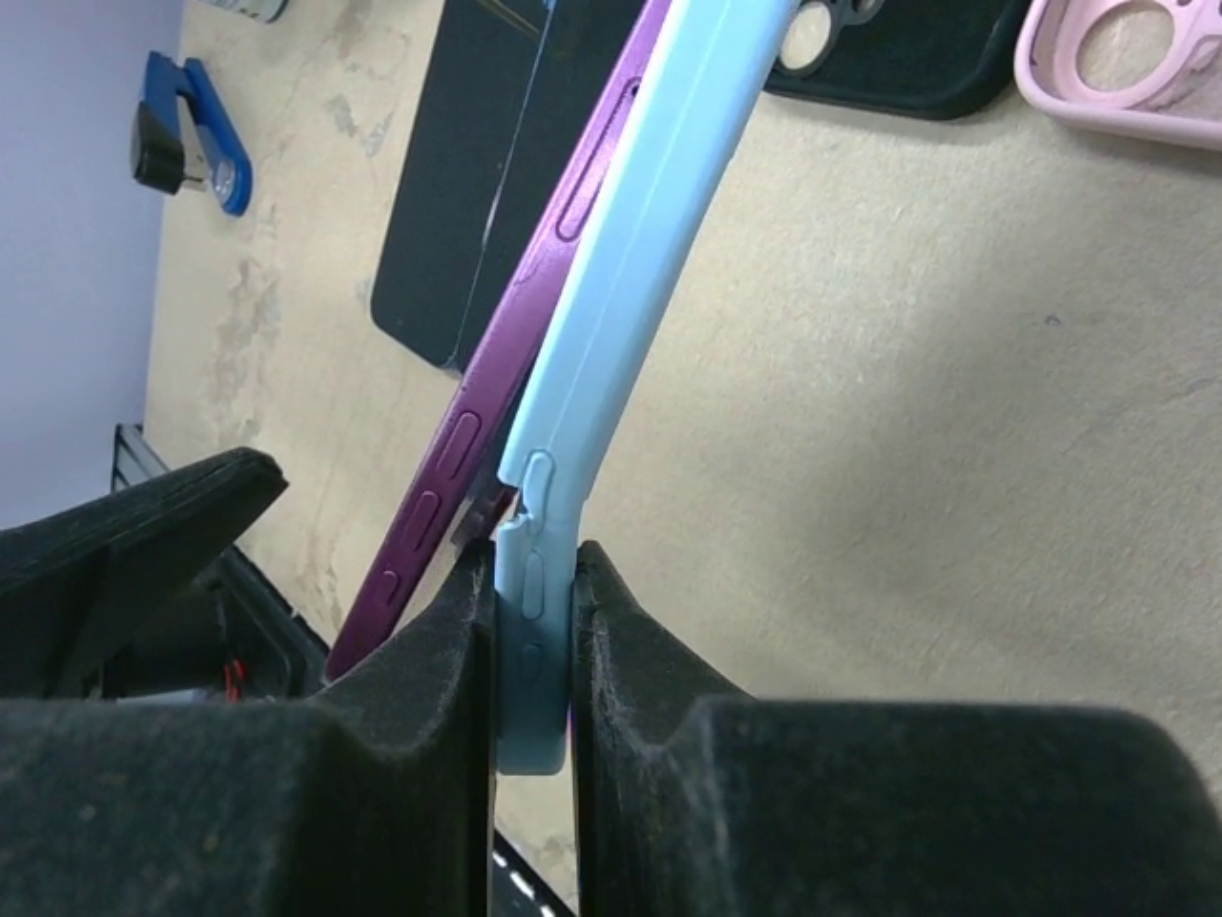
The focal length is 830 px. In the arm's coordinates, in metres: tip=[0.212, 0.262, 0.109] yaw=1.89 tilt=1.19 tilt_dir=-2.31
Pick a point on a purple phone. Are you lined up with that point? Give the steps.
Purple phone: at (508, 344)
Spot straight below the gripper: (535, 556)
Offset right in the picture: about 0.034 m, ignoring height (the point only appears left of the landing spot because of the viewpoint)
Offset up in the picture: about 0.030 m
Picture right, in the arm's axes = (cos(yaw), sin(yaw)) = (cos(1.89), sin(1.89)) = (-0.314, 0.949)
Picture up, in the arm's axes = (-sin(yaw), cos(yaw)) = (-0.949, -0.314)
Move = offset right * picture right + offset up * picture up = 0.034 * (-0.314, 0.949) + 0.030 * (-0.949, -0.314) = (-0.039, 0.023) m
New position = tip + move = (0.212, 0.262) + (-0.039, 0.023) = (0.173, 0.285) m
Distance to move = sqrt((-0.039)^2 + 0.023^2) = 0.045 m
Lined up (within 0.02 m)? 0.045 >= 0.02, so no
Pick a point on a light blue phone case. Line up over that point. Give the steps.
Light blue phone case: at (722, 94)
Spot straight below the gripper: (535, 556)
Offset right in the picture: about 0.064 m
Offset up in the picture: about 0.053 m
Picture right, in the arm's axes = (cos(yaw), sin(yaw)) = (cos(1.89), sin(1.89)) = (-0.314, 0.949)
Picture up, in the arm's axes = (-sin(yaw), cos(yaw)) = (-0.949, -0.314)
Move = offset right * picture right + offset up * picture up = 0.064 * (-0.314, 0.949) + 0.053 * (-0.949, -0.314) = (-0.070, 0.044) m
New position = tip + move = (0.212, 0.262) + (-0.070, 0.044) = (0.142, 0.306) m
Distance to move = sqrt((-0.070)^2 + 0.044^2) = 0.083 m
Lined up to begin with (within 0.02 m)? 0.083 >= 0.02, so no
